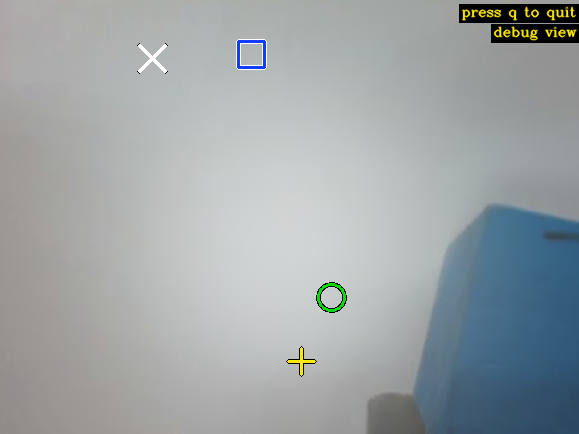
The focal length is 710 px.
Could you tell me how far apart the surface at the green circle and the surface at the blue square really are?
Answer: 6.1 cm
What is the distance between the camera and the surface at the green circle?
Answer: 16.6 cm
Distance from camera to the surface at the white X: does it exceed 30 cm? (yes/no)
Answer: no
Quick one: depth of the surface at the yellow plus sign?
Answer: 16.5 cm
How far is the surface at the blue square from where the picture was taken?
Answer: 17.4 cm
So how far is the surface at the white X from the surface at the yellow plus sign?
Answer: 8.1 cm
